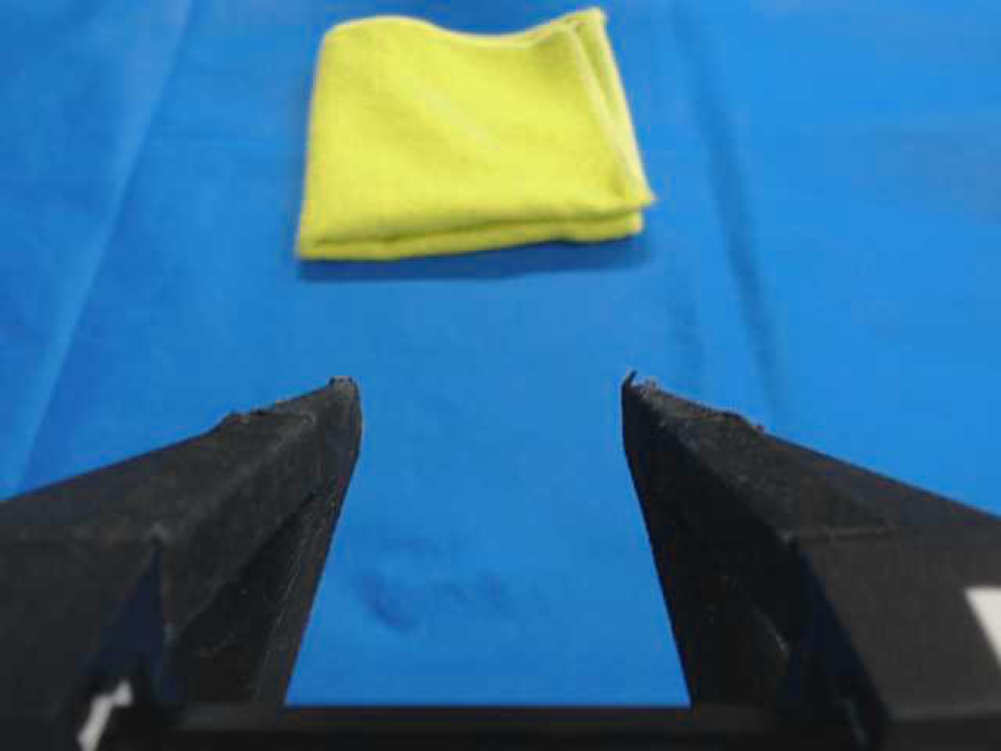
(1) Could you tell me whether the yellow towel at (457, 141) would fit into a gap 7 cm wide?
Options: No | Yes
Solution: No
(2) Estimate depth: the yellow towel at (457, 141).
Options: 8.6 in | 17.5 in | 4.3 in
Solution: 17.5 in
